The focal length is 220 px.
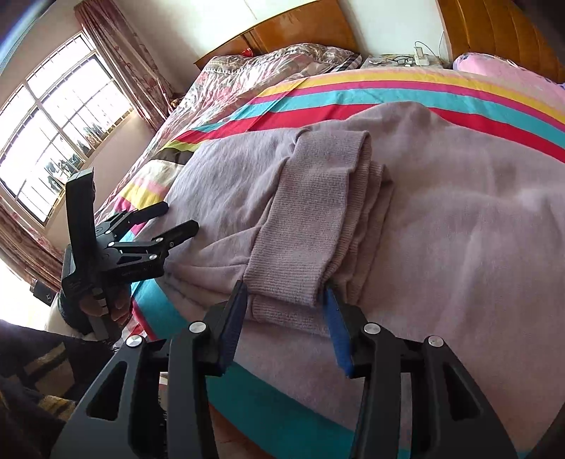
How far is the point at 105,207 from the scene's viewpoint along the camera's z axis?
43.52 inches

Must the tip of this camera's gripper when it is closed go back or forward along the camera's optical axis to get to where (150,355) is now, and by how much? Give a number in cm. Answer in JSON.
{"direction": "back", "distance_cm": 6.7}

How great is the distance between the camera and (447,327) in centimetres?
9.2

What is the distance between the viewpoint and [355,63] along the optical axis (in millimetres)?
937

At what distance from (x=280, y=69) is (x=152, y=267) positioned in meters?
1.223

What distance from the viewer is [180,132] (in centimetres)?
122.9

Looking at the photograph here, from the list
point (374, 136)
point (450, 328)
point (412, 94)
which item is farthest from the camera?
point (412, 94)

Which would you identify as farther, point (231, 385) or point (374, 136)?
point (374, 136)

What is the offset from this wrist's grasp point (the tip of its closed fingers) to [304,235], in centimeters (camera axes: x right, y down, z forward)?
(1.2, -3.5, 1.4)

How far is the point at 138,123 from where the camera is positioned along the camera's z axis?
1.704 meters

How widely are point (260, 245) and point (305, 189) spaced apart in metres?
0.053

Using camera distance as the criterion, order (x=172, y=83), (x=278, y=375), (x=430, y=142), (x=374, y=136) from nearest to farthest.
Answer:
(x=278, y=375), (x=430, y=142), (x=374, y=136), (x=172, y=83)

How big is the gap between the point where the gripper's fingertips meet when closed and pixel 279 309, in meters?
0.013

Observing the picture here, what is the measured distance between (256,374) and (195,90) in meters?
1.919

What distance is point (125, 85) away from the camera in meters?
1.344

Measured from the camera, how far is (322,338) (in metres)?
0.120

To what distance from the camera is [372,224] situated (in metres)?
0.143

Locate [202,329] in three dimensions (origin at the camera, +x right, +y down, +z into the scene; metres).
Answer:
(-0.031, 0.037, 0.073)

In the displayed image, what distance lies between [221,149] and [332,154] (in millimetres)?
157

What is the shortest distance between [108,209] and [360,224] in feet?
4.907

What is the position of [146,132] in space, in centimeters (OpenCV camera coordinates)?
(-147.5, -108.1, 178.9)

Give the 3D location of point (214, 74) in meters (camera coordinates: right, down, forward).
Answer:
(-0.562, -1.273, 1.329)

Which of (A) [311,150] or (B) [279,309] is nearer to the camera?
(B) [279,309]

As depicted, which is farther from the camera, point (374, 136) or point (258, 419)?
point (374, 136)

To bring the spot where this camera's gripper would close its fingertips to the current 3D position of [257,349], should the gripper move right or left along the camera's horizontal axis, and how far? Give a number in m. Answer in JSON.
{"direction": "left", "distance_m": 0.020}

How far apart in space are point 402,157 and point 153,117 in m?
2.393

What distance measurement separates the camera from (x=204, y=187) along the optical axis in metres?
0.238
